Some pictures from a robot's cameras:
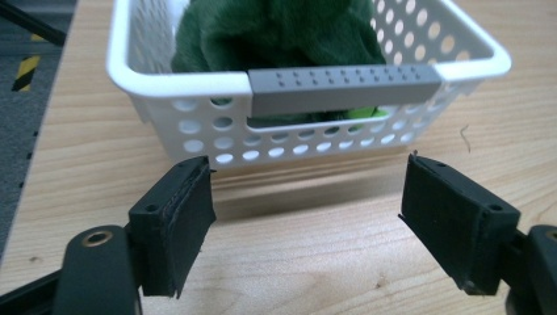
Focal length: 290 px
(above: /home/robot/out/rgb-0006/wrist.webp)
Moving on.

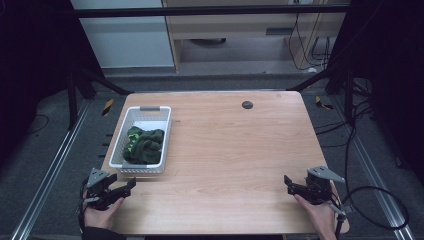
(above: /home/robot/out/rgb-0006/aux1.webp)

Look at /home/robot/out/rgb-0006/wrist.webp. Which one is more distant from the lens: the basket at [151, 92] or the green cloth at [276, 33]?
green cloth
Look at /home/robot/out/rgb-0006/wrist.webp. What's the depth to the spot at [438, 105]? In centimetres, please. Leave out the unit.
15.2
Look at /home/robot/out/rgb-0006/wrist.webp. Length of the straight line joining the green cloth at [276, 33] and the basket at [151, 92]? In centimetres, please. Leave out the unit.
6.5
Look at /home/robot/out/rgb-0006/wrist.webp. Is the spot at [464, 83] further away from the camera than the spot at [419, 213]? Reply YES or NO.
YES.
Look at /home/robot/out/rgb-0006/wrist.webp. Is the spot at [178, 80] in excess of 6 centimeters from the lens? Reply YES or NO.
YES.
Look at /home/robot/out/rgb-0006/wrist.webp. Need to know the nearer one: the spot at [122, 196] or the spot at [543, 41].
spot at [122, 196]
